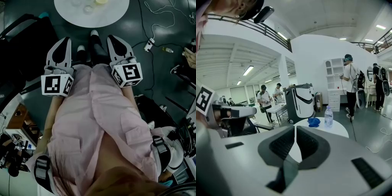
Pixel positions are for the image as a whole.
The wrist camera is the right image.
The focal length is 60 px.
Operator: depth of pixel (x=299, y=59)
A rough figure will do. Write numbers in words.
Robot: Two hundred thirty-six centimetres
Operator: Estimate the distance that separates pixel (x=339, y=115) and the blue cloth at (x=314, y=121). A rough figure will do. Write numbers in words.
Robot: One hundred fifty-one centimetres
Operator: Please identify which of the blue cloth at (x=314, y=121) and pixel (x=315, y=96) is nearest the camera.
Robot: The blue cloth at (x=314, y=121)
Operator: distance from camera to pixel (x=276, y=113)? A rough figure will do. Write numbers in words.
Robot: One hundred fifty-six centimetres
Operator: Checking: how far is pixel (x=334, y=70) from my camera right now? A rough figure will do. Write numbers in words.
Robot: One hundred sixty-nine centimetres
Operator: I'd like the distance from the camera to pixel (x=339, y=115). A rough figure will do. Write numbers in words.
Robot: One hundred forty-two centimetres
Operator: What depth would a depth sensor at the camera report for pixel (x=264, y=52)? A rough figure will do. Write numbers in words.
Robot: One hundred seventy-one centimetres
Operator: At what distance from the camera does pixel (x=329, y=83) appear? A rough figure will do. Write numbers in words.
Robot: One hundred eighty-seven centimetres
